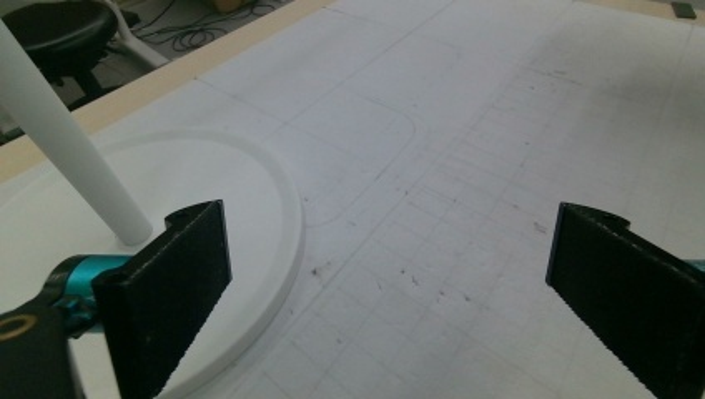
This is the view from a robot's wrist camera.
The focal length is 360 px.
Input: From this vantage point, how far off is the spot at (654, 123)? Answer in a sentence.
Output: The photo places the spot at (654, 123) at a depth of 297 millimeters.
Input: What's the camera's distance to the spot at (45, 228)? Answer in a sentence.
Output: From where the picture was taken, the spot at (45, 228) is about 231 millimeters away.
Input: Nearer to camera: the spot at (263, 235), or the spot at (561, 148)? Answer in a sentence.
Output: The nearer to the camera, of the spot at (263, 235) and the spot at (561, 148), is the spot at (263, 235).
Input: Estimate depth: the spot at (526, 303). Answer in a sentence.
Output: The range from the camera to the spot at (526, 303) is 201 millimeters.
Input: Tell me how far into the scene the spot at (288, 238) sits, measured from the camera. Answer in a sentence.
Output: The range from the camera to the spot at (288, 238) is 223 millimeters.
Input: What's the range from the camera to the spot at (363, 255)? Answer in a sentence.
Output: The spot at (363, 255) lies at roughly 225 millimeters from the camera.
